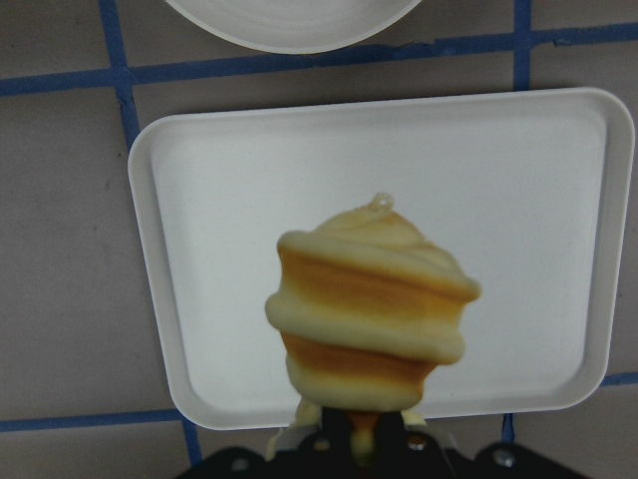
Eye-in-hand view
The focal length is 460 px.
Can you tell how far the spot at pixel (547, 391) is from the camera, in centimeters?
34 cm
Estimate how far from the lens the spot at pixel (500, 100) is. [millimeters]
280 mm
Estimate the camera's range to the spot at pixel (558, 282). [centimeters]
31 cm
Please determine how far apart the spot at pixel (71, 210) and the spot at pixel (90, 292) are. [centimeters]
6 cm
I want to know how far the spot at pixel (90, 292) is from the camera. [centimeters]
32 cm
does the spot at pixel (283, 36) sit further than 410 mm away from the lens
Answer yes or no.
no
